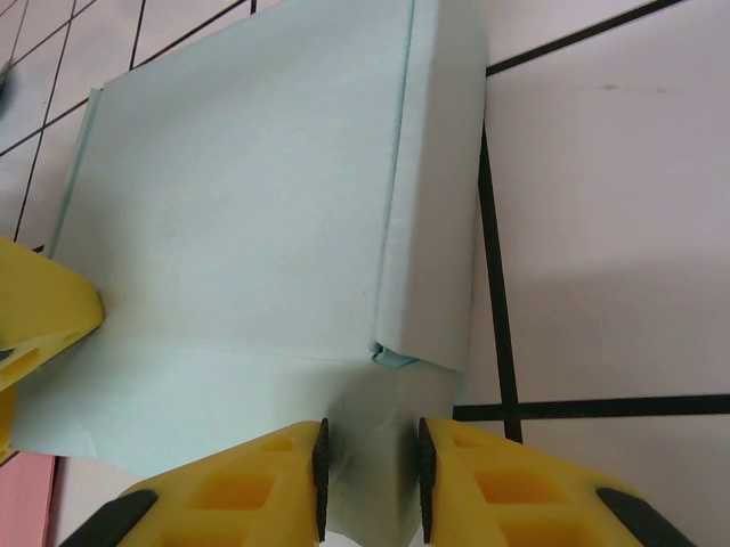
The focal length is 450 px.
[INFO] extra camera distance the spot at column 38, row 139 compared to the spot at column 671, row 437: 223 mm.
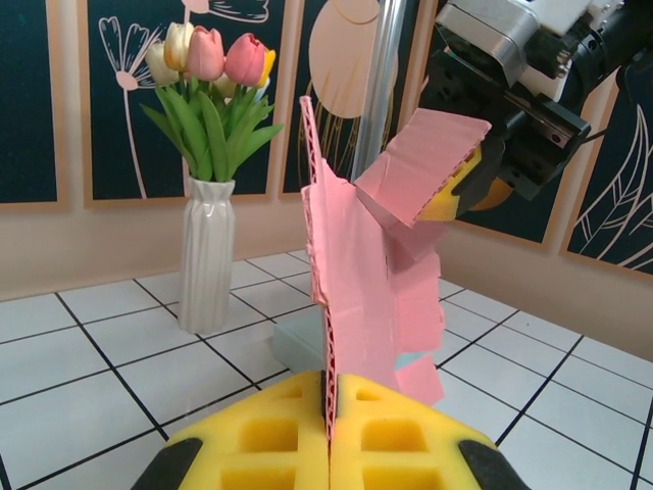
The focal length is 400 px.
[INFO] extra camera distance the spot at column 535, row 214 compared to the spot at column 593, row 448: 333 mm.
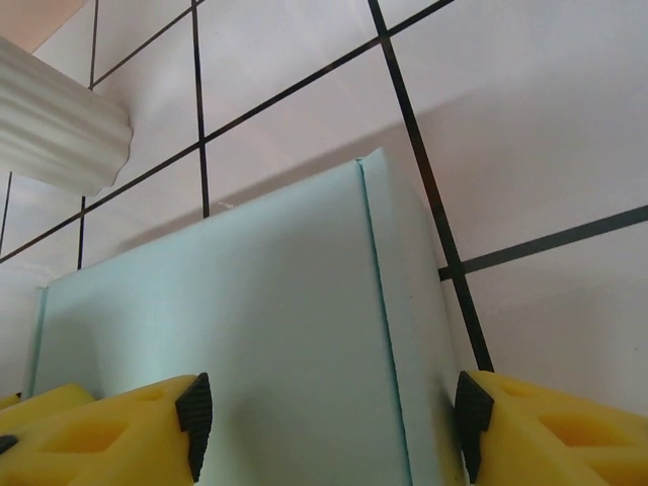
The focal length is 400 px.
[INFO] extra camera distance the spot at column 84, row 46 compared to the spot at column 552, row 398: 226 mm.
